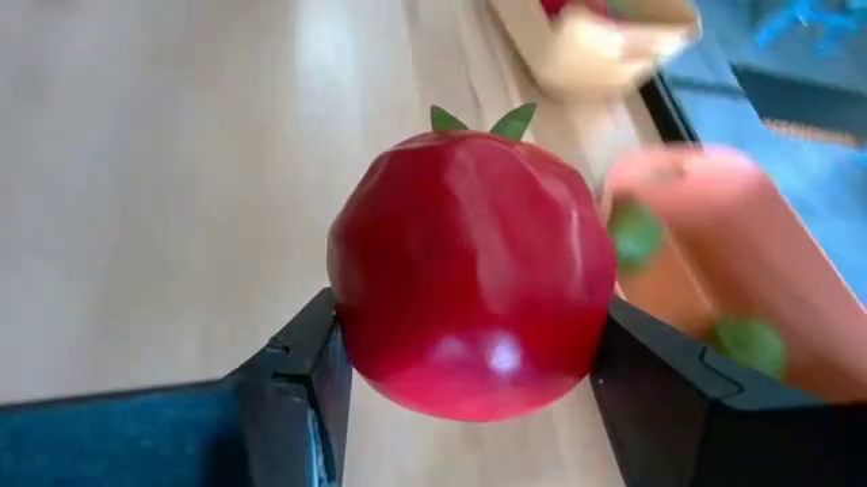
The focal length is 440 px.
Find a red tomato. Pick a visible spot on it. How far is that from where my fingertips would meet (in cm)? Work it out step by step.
Where the fingertips would meet: at (475, 317), depth: about 10.9 cm
Red tomato: at (470, 248), depth: about 7.5 cm
Ahead = object depth - fingertip depth = 7.5 - 10.9 = -3.4 cm
Right of the fingertips: about -0.4 cm
Down from the fingertips: about -1.8 cm
Distance = sqrt(ahead^2 + right^2 + down^2) = sqrt((-3.4)^2 + (-0.4)^2 + (-1.8)^2) = 3.9 cm
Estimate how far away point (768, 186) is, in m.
0.29
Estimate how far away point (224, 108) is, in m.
0.28
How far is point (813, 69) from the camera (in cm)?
273.1
